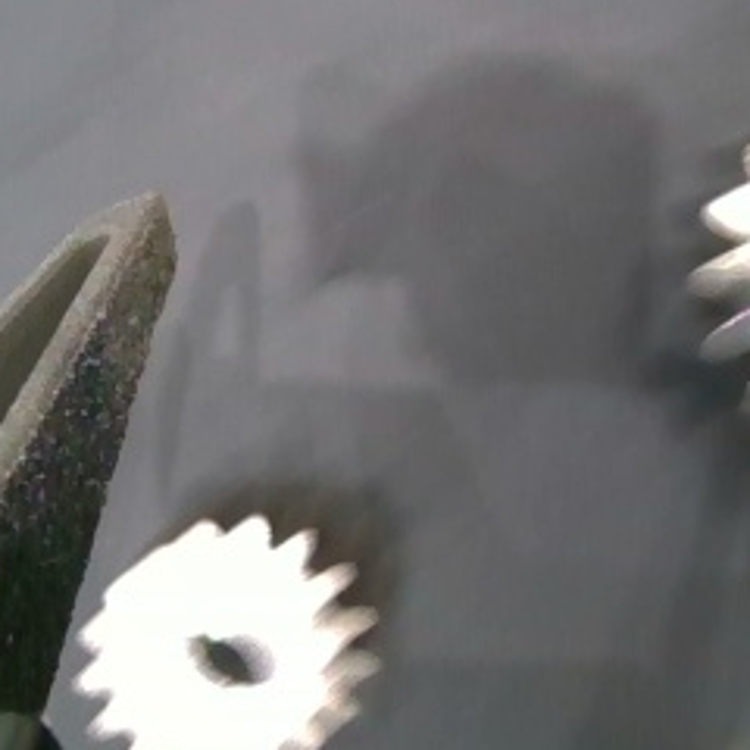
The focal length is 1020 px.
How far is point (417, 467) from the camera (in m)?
0.176
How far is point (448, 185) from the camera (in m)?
0.171
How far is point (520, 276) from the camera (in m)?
0.172
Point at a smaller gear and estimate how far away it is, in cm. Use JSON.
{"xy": [223, 676], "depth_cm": 16.2}
